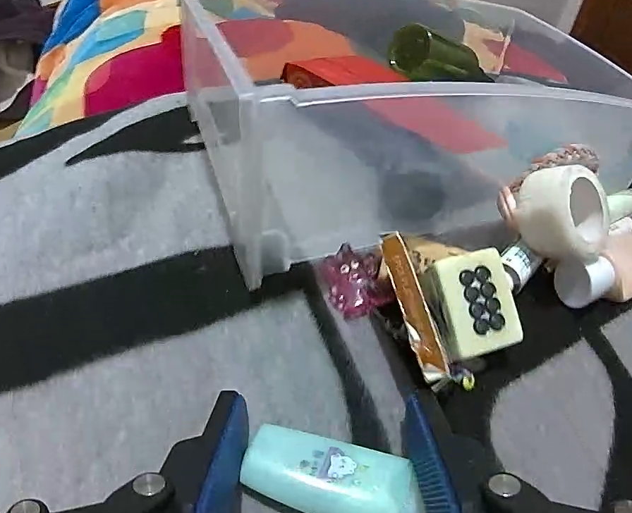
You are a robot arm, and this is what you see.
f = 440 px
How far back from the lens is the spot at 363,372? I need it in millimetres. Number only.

138

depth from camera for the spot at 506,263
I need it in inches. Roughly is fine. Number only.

6

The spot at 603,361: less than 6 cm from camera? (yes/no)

no

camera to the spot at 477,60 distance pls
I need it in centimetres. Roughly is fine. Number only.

27

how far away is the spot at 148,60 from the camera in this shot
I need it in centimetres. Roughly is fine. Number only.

40

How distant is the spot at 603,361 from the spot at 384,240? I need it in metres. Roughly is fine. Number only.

0.10

